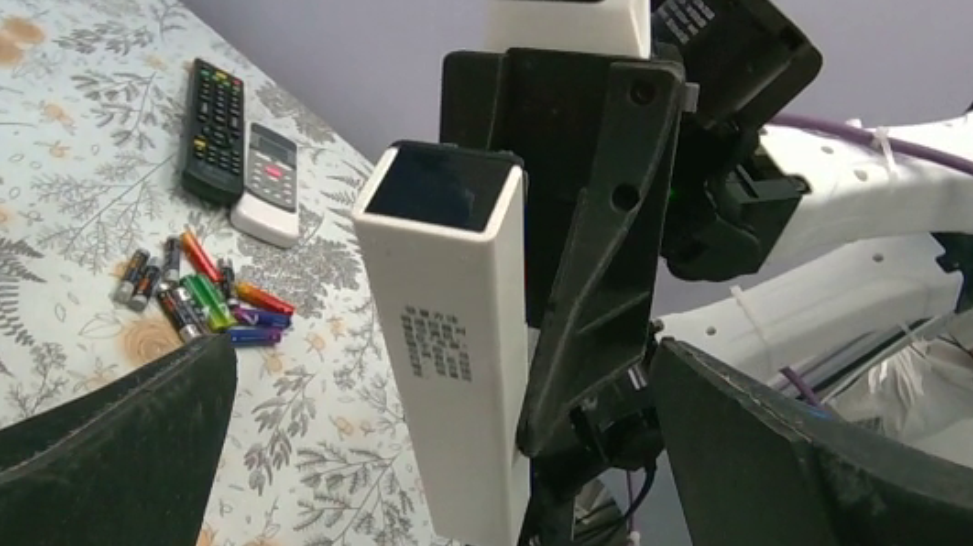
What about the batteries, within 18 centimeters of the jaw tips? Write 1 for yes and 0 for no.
0

